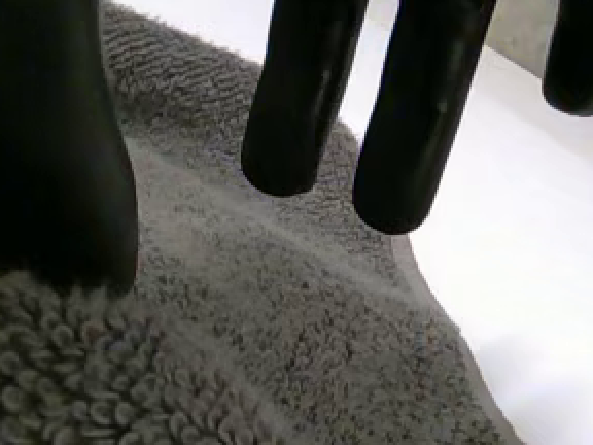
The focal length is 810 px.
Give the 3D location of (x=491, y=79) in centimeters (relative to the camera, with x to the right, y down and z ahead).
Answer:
(15.0, -10.9, 63.1)

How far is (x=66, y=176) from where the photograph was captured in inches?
3.19

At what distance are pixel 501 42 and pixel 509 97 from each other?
0.450 ft

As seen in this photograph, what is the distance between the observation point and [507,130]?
529 millimetres

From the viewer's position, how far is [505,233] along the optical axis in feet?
1.23

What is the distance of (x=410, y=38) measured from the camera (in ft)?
0.47

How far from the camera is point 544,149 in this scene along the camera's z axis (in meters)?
0.53

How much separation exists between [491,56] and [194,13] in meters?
0.30

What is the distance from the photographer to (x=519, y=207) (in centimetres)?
41.6

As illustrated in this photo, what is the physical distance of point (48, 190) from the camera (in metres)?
0.08

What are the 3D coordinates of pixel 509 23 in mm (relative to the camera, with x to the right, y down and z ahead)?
(186, -172, 718)

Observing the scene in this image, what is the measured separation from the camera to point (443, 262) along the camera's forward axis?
323 millimetres

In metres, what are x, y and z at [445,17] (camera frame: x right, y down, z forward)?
(0.026, -0.035, 0.142)

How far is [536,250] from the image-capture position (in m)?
0.37
